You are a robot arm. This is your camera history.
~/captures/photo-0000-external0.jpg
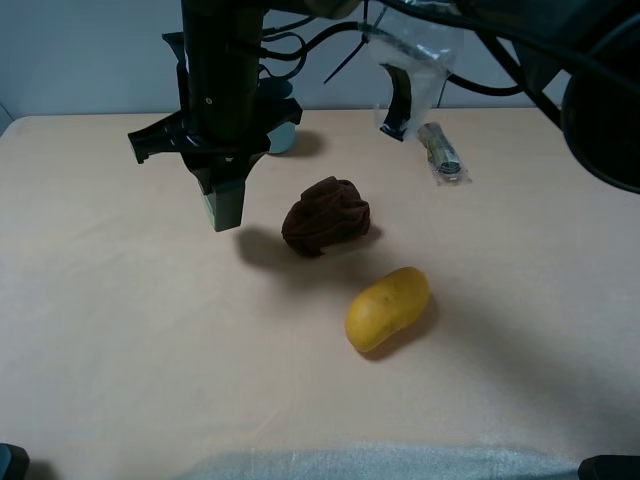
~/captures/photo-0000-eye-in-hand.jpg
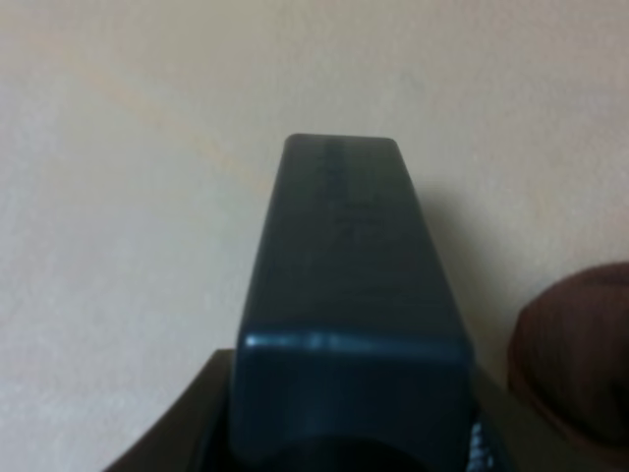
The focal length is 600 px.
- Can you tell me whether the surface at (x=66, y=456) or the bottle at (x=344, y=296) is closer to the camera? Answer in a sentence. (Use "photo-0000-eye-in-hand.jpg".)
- The nearer one is the bottle at (x=344, y=296).
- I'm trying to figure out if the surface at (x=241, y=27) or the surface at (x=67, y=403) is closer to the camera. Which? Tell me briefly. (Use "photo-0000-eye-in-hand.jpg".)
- the surface at (x=241, y=27)
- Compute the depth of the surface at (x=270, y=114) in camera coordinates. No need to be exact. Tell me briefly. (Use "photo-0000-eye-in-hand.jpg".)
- 0.23 m, roughly.
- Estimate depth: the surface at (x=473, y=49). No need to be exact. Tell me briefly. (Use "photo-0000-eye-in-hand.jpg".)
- About 0.22 m.
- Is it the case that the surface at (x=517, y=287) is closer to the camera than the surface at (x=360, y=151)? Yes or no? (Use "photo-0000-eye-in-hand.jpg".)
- No
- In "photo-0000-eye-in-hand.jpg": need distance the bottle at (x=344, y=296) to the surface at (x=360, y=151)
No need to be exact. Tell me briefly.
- Somewhere around 0.07 m.
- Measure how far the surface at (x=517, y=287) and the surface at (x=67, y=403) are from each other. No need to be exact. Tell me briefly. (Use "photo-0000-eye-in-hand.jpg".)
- 0.20 m or so.
